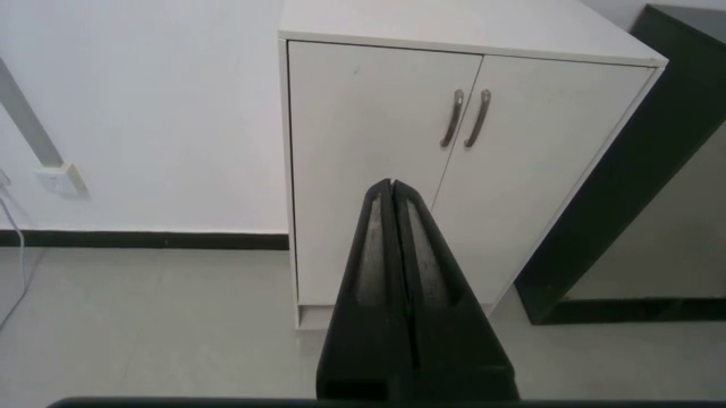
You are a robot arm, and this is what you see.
how far away is the point at (655, 363) from the camera in this shot
I need it in centimetres. Roughly is fine. -> 116 cm.
how far away is the point at (159, 164) from the camera in this shot
I need it in centimetres. Roughly is fine. -> 102 cm.
how far away is the point at (81, 223) from the camera in this shot
I need it in centimetres. Roughly is fine. -> 116 cm.
